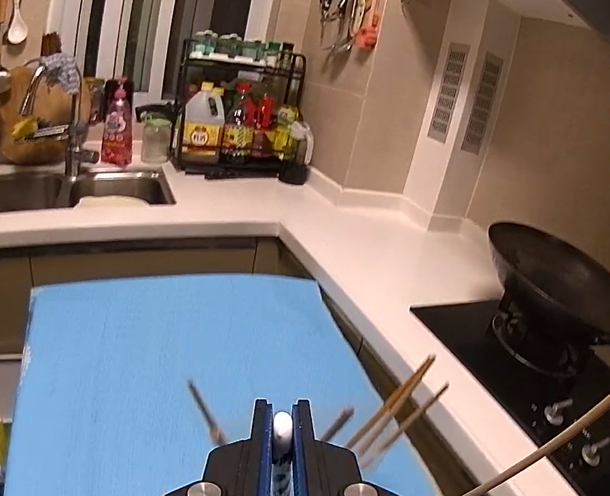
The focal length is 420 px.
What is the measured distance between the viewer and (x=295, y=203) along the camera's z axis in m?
1.163

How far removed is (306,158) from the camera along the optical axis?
1.270 m

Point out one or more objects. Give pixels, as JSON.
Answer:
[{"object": "long wooden chopstick", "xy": [541, 453]}]

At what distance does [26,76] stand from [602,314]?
1.576 m

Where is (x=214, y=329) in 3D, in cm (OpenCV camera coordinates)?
(-14.5, 13.0, 65.1)

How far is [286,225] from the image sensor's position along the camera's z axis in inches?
39.29

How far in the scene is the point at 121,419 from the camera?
0.450 meters

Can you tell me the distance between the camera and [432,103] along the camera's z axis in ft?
3.759

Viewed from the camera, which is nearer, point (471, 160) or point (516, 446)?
point (516, 446)

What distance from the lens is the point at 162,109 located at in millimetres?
1327

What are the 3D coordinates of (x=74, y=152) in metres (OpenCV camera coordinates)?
(-0.687, -0.311, 1.110)

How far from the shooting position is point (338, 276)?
805 mm

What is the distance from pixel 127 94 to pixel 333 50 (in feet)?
2.134

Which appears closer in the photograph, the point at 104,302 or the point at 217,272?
the point at 104,302

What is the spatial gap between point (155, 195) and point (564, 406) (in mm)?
1123

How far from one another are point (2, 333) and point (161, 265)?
1.464 feet

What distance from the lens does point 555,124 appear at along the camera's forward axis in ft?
3.026

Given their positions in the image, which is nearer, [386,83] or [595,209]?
[595,209]
